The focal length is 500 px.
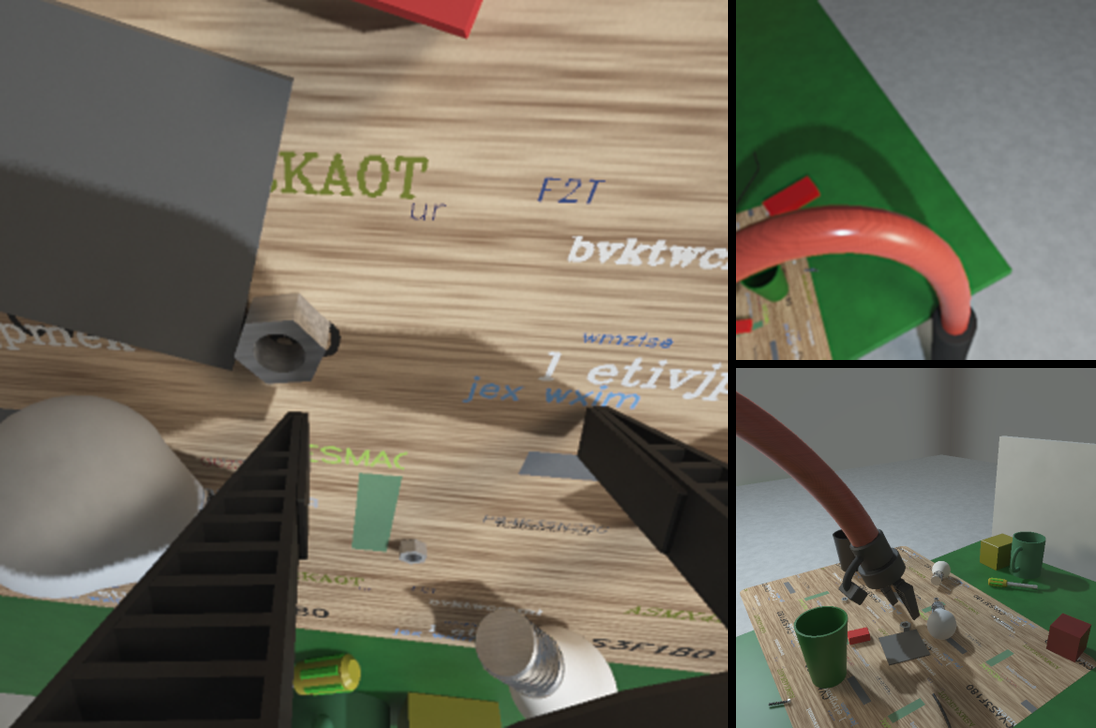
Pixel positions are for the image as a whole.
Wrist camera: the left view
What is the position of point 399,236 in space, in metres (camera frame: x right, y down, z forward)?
(0.007, -0.026, 0.104)

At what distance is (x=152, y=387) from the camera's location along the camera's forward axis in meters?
0.139

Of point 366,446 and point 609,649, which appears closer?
point 366,446

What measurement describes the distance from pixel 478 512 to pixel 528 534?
0.079 feet

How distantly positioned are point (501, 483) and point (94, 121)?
0.147 meters

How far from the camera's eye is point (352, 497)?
0.574 ft

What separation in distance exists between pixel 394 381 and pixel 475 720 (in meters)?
0.305

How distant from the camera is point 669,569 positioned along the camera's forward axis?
0.198 metres

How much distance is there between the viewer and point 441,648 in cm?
27.6

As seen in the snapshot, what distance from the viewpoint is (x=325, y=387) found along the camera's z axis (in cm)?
13.6

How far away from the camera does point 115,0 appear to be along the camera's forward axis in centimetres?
7.6

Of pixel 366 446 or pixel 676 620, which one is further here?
pixel 676 620

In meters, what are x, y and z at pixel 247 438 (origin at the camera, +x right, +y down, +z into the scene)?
(-0.037, 0.023, 0.154)

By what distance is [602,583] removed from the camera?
210 millimetres

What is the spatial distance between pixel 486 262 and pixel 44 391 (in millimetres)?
130

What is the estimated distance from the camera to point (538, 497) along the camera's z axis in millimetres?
169
